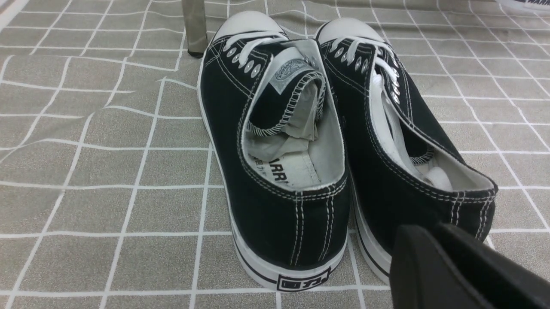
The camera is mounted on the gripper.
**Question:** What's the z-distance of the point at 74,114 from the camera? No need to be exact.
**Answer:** Around 0.33 metres.

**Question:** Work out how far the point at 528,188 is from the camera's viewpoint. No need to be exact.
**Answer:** Around 0.30 metres.

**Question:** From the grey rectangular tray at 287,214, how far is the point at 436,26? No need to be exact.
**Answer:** I don't see a grey rectangular tray.

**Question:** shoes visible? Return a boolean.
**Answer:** True

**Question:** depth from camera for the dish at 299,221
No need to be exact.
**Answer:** No dish in view, so I can't say.

